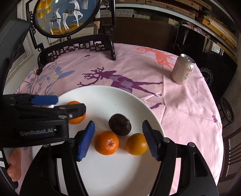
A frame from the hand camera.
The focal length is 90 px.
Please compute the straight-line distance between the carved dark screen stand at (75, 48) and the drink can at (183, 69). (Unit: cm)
approx. 43.2cm
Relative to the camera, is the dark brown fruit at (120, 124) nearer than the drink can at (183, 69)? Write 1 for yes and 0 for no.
1
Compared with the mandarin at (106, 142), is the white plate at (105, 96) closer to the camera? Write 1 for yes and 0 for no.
0
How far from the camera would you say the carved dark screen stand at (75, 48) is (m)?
approx. 0.343m
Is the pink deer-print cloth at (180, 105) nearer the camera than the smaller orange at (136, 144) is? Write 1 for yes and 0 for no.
0
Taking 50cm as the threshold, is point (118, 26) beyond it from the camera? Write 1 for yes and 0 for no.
1
